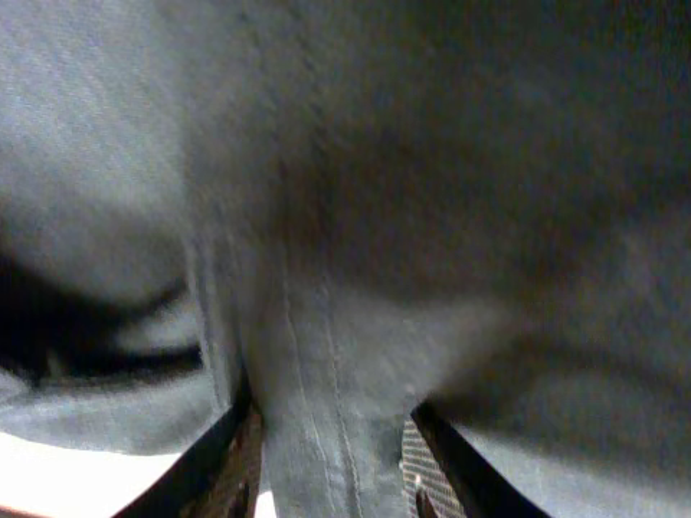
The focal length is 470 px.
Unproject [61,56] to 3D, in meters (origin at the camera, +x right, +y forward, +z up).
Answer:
(-0.047, 0.075, 0.033)

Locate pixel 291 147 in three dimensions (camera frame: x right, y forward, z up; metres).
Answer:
(-0.009, 0.078, 0.019)

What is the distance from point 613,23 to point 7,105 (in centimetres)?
9.8

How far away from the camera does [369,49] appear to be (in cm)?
6.7

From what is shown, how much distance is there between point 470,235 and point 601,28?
36 mm

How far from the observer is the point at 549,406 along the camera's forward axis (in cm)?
10.0

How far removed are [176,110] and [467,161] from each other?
49mm

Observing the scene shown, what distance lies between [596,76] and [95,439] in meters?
0.146

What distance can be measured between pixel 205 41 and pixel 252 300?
4.8 centimetres

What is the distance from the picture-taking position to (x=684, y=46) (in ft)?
0.202

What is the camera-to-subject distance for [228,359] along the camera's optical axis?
9.9cm

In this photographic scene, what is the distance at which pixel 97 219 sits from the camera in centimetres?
9.1

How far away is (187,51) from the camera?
0.234 feet

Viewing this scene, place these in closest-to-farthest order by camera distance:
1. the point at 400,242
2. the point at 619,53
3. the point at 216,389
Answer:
the point at 619,53, the point at 400,242, the point at 216,389

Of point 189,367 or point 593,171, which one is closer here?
point 593,171

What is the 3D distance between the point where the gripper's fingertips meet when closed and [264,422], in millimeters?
19

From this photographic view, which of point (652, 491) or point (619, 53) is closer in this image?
point (619, 53)

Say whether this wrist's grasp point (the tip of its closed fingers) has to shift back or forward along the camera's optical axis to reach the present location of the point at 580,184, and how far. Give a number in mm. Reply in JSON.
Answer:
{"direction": "back", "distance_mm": 19}

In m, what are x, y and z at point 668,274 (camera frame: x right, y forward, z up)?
(0.055, 0.081, -0.003)

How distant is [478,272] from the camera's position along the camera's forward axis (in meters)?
0.086

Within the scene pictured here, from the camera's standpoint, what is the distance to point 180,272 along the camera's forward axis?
9.4 cm

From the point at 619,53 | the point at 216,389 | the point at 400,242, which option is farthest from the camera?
the point at 216,389

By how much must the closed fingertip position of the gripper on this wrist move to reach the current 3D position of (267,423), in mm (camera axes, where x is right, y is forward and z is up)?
(-14, 11, -3)

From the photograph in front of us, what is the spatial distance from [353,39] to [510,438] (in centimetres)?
8.8

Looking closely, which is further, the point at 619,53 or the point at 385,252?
the point at 385,252

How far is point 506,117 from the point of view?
7.1cm

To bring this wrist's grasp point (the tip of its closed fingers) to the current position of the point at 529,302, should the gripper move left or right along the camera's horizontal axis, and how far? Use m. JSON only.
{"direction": "right", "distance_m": 0.038}
